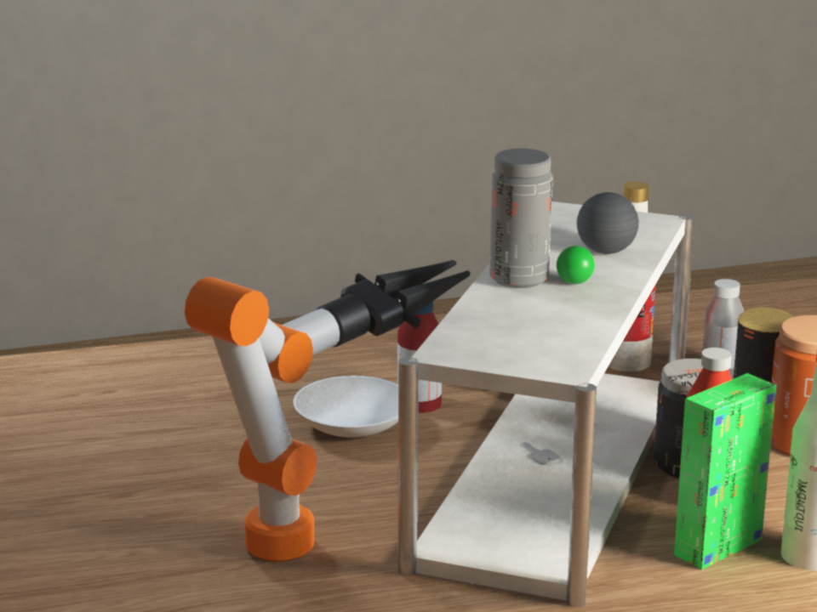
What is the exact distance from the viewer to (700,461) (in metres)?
1.752

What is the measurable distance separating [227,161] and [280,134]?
14.2 cm

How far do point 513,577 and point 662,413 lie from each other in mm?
305

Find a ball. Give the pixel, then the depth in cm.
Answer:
(575, 264), 185.1 cm

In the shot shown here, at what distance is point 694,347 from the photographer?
229.0 cm

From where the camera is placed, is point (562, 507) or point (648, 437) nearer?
point (562, 507)

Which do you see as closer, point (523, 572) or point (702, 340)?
point (523, 572)

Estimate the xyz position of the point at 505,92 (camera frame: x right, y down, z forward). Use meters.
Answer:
(0.240, -0.533, 4.504)

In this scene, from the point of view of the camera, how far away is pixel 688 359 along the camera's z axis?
6.486 feet

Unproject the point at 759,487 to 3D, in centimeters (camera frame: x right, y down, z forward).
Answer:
(35.1, 18.2, 181.1)

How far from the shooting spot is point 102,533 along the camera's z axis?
6.066 feet

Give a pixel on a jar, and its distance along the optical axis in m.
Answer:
[521, 218], 1.828 m

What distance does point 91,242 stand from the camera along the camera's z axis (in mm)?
4327

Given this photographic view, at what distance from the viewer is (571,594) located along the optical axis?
5.645ft

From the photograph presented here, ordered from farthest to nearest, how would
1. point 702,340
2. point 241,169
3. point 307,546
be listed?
1. point 241,169
2. point 702,340
3. point 307,546

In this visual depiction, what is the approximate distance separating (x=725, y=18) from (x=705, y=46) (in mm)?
87

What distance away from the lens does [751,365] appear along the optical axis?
2.062m

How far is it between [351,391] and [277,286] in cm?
240.8

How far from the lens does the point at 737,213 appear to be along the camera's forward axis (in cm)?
484.0
